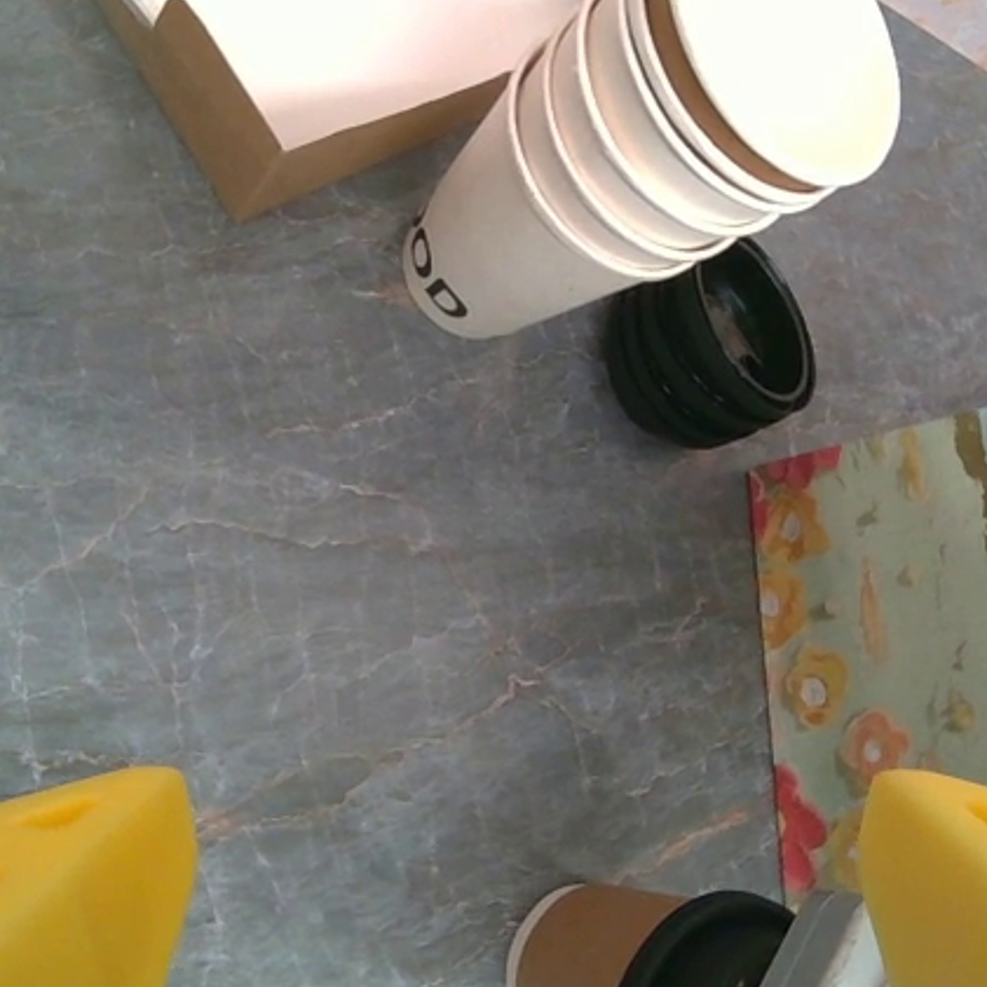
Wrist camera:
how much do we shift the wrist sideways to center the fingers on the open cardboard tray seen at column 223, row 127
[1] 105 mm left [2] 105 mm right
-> [1] 105 mm left
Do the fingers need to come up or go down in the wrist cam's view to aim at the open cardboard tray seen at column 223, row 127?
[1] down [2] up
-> [2] up
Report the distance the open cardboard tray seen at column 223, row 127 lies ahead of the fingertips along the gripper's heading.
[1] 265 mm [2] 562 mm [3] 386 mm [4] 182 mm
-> [1] 265 mm
